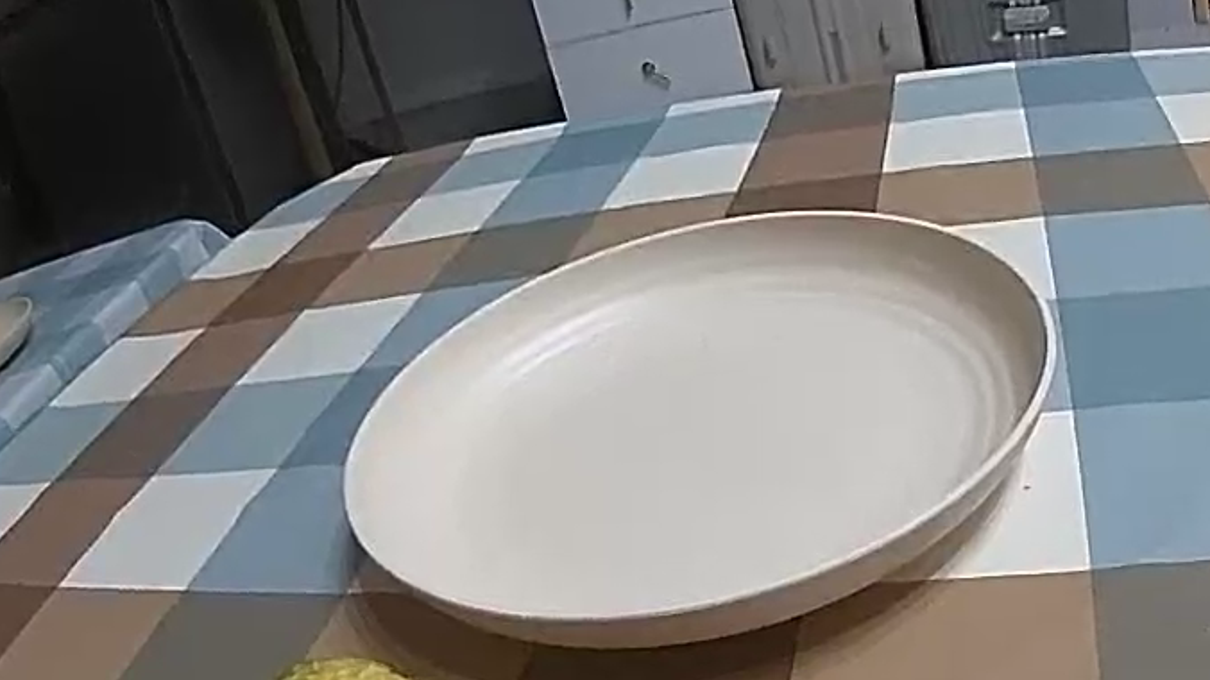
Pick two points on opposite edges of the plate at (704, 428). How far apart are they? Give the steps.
Actual size ≈ 19.6 cm
Opposite edges: (351, 520), (1053, 345)
Size in the image = √((1053 - 351)² + (520 - 345)²) = 723 px
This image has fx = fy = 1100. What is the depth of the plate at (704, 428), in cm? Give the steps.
Distance from the camera = focal length × actual size / size in the image = 1100 × 19.6 / 723 = 29.8 cm
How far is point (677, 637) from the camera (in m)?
0.231
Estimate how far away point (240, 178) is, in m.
2.205
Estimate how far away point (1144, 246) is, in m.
0.366
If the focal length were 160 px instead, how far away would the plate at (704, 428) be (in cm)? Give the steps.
Distance from the camera = focal length × actual size / size in the image = 160 × 19.6 / 723 = 4.3 cm
